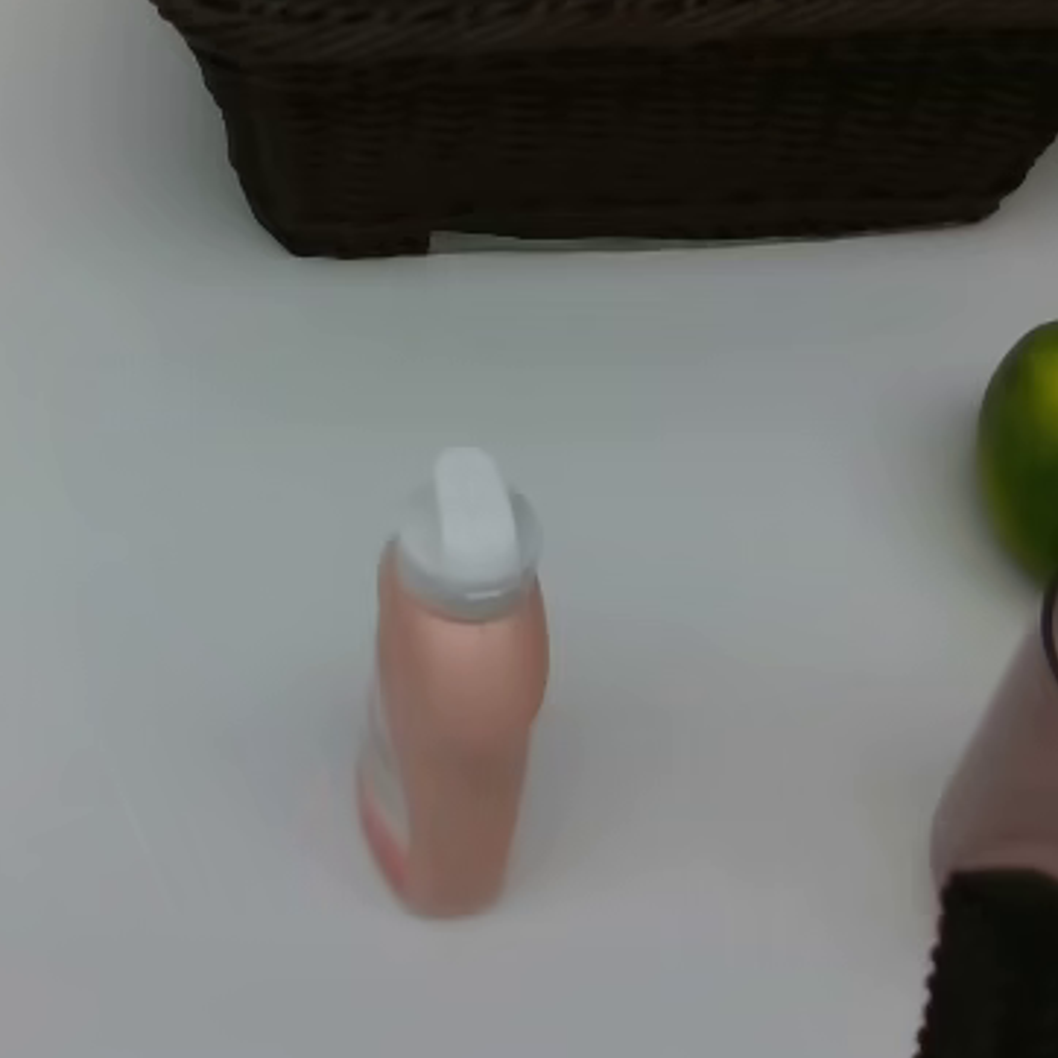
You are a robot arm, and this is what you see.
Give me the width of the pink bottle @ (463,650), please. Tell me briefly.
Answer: The pink bottle @ (463,650): about 34 millimeters.
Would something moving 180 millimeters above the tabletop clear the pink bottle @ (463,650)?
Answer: Yes.
